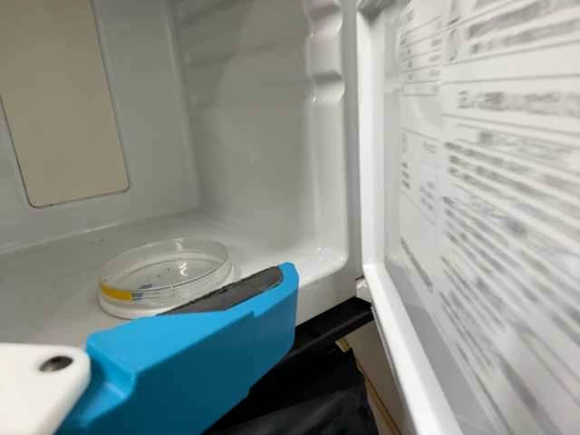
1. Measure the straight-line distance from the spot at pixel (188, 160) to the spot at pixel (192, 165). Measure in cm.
Approximately 0.7 cm.
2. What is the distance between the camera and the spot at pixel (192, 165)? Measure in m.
About 0.446 m.
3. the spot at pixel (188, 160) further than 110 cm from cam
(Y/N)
N
